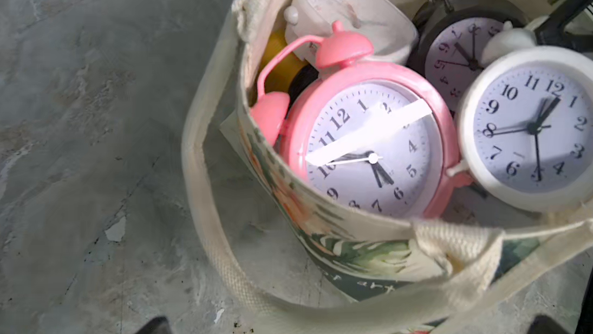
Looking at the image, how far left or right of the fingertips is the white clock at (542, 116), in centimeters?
11.8 centimeters to the right to line up with the white clock at (542, 116).
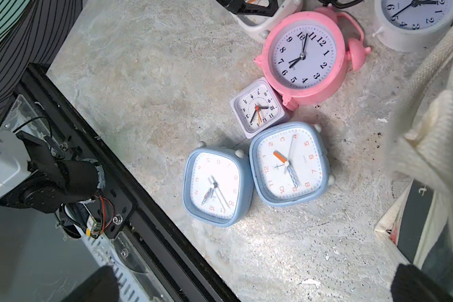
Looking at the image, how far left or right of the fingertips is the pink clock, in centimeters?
6.9 centimeters to the right to line up with the pink clock.
